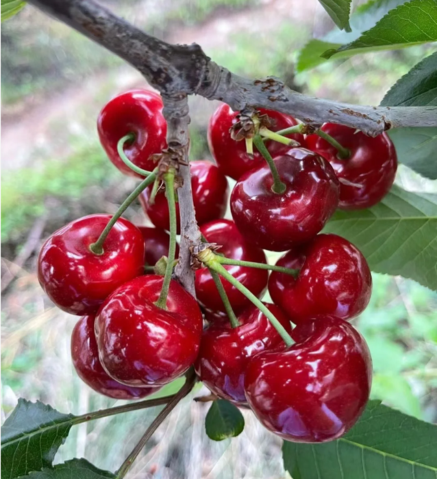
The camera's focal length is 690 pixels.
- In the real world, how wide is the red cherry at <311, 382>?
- roughly 0.028 meters
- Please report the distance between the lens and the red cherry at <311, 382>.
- roughly 0.144 meters
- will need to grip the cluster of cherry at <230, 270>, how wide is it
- roughly 0.074 meters
